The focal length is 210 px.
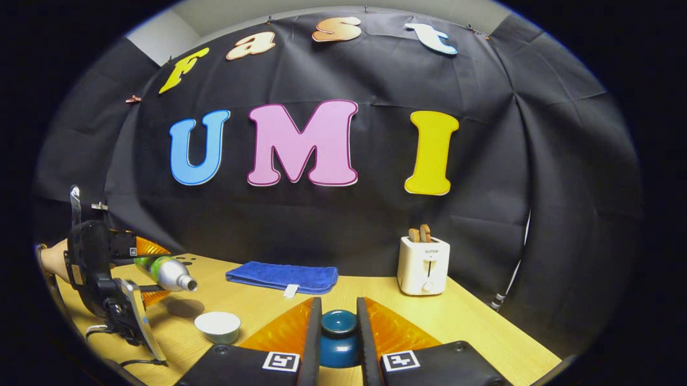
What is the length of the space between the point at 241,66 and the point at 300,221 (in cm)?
86.0

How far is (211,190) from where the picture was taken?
713 mm

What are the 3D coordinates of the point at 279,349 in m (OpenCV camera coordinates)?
(-0.029, 0.080, 0.065)

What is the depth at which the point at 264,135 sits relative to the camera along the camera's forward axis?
0.691 m

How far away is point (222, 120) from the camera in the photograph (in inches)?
27.51

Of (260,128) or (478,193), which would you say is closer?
(478,193)

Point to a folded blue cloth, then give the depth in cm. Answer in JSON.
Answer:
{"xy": [283, 276], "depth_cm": 62.6}

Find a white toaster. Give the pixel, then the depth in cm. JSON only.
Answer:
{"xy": [423, 264], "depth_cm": 47.6}

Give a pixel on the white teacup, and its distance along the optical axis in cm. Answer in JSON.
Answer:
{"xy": [217, 325], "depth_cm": 22.2}

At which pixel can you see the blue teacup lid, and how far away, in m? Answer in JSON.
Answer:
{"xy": [339, 340], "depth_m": 0.088}

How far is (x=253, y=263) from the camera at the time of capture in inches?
28.77

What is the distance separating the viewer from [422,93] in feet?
2.015

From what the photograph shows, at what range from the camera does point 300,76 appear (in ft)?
2.270

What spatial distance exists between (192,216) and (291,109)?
0.654m

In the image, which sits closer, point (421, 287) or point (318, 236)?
point (421, 287)

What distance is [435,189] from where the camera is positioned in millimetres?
626

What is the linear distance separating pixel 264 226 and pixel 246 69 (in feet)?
2.644

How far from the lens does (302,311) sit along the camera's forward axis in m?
0.110

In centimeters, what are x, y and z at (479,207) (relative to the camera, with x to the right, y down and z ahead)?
(44.3, 4.2, 56.9)

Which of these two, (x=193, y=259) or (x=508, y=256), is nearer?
(x=508, y=256)

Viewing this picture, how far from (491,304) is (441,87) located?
0.902 meters

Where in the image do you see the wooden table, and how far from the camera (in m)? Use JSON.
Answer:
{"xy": [471, 334], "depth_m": 0.250}
